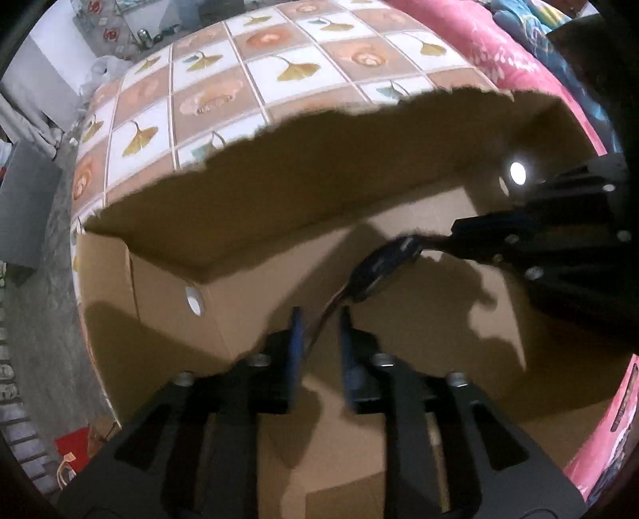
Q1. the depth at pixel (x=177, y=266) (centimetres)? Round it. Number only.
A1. 14

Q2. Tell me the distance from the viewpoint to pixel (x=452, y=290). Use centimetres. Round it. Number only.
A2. 17

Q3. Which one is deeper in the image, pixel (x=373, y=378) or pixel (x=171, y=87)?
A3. pixel (x=171, y=87)

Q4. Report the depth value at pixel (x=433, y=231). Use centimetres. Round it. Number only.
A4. 18

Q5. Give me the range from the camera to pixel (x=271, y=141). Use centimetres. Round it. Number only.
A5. 7

